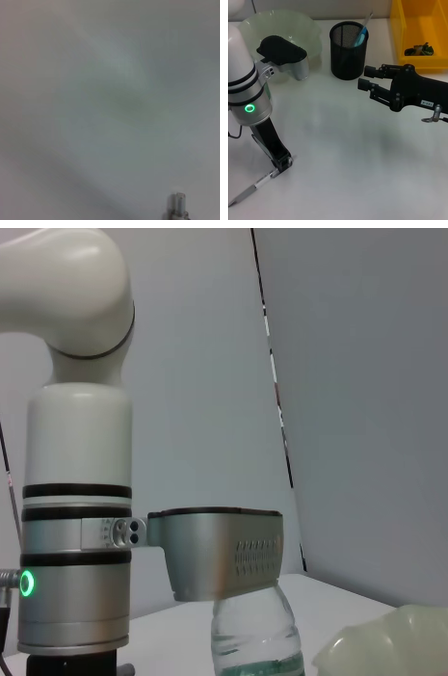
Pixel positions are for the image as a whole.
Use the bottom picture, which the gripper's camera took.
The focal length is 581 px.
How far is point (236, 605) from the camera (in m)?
0.377
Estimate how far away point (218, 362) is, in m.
0.868
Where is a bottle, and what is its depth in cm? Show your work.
Position in the image: (250, 643)
Opposite edges: (211, 630), (298, 630)
Apparent size = 298 - 211 = 87 px
Actual size: about 5.7 cm
Depth = focal length * actual size / apparent size = 581 * 5.7 / 87 = 38.1 cm
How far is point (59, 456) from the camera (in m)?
0.331
